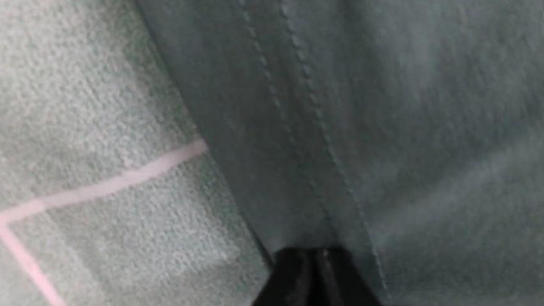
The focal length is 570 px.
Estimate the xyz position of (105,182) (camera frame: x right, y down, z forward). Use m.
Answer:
(-0.030, 0.005, 0.105)

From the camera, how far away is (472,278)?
0.368ft

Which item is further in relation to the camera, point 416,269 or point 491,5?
point 416,269

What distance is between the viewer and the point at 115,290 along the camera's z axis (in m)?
0.116

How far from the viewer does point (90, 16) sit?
92 mm

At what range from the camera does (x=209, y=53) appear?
9.4 centimetres

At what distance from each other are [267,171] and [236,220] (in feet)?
0.042

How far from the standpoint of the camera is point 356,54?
0.094 meters

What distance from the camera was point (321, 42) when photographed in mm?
93

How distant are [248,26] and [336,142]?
0.083ft

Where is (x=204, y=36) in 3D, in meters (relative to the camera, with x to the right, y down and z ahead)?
(-0.011, -0.019, 0.093)

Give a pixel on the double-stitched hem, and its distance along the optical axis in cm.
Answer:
[271,103], 9.7 cm

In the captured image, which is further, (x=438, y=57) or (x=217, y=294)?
(x=217, y=294)

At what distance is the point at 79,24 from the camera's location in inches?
3.64

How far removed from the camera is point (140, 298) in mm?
117

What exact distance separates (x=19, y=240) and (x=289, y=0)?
0.068m
